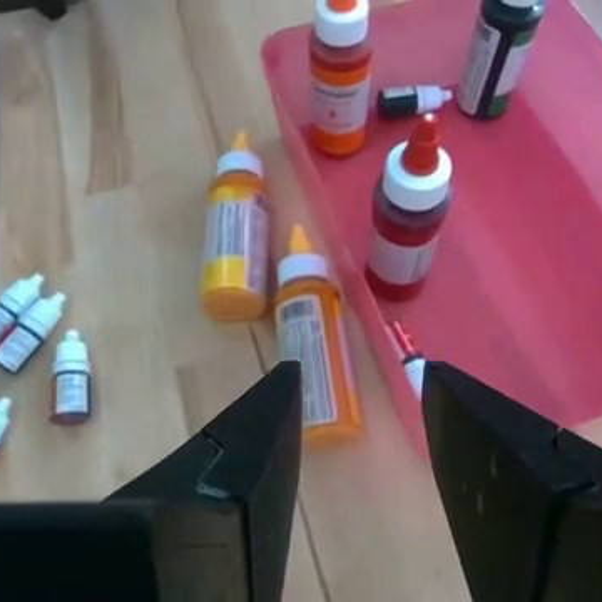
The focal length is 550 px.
**Question:** What's the actual width across the dark red bottle seen at (x=412, y=199)? Round it.
**Answer:** ~0.03 metres

**Question:** What is the depth value of the yellow bottle seen at (x=308, y=298)? Round it.
**Answer:** ~0.27 metres

**Question:** Estimate, in the real 3D scene, the distance from the orange bottle seen at (x=341, y=51) to the dark red bottle seen at (x=412, y=199). Round it.
**Answer:** ~0.10 metres

